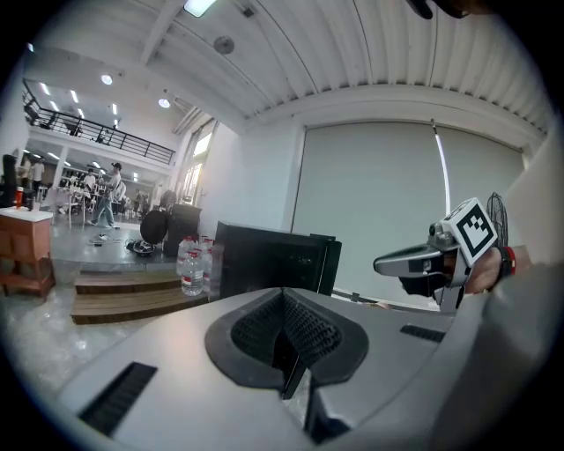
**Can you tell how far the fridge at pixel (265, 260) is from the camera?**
Approx. 0.68m

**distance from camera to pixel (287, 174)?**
Approx. 1.68m

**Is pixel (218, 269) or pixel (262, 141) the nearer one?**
Pixel (218, 269)

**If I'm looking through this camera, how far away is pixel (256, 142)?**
Approx. 2.09m

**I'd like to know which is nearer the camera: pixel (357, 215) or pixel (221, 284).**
Pixel (221, 284)

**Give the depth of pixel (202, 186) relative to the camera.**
Approx. 2.94m

